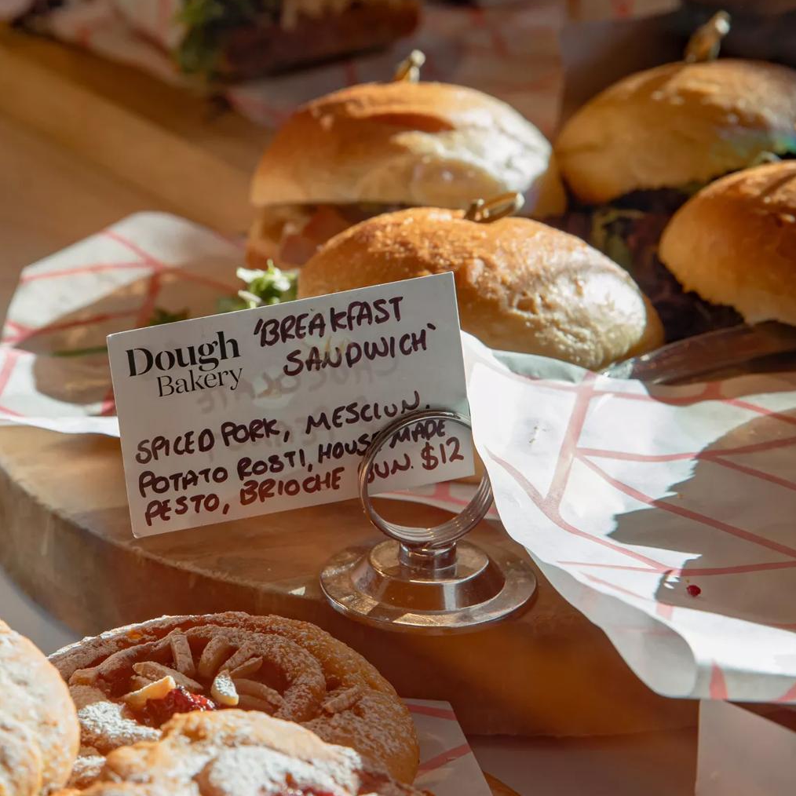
The golden brown bun seen at (501, 282) from the jam filled pastry seen at (231, 679), distance (inches)? No need to be exact. Write numbers in words. six inches
I'd like the distance from the camera to the handwritten price card seen at (287, 403). I need it in inches. No need to be exact. Write numbers in words. twenty-two inches
depth from camera for the golden brown bun seen at (501, 282)
I need it in inches. No need to be exact. Write numbers in words. twenty-five inches
Estimate how far the handwritten price card seen at (287, 403) lies from the silver card holder stand seen at (425, 564) in the physical scene. I need it in inches. No need to be exact. Write numbers in words. two inches
Depth-wise, the silver card holder stand or the point at (153, 246): which comes first? the silver card holder stand
